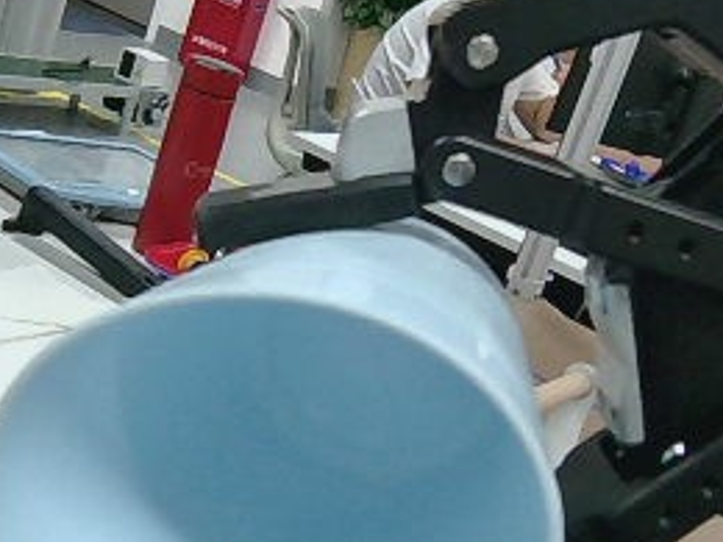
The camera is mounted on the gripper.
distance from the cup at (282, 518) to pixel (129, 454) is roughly 0.03 metres
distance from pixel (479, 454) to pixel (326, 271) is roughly 0.05 metres
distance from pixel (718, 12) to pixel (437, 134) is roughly 0.05 metres
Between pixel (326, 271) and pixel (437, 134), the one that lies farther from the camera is pixel (437, 134).
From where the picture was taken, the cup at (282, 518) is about 0.22 metres away.
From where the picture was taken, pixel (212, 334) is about 0.20 metres away.
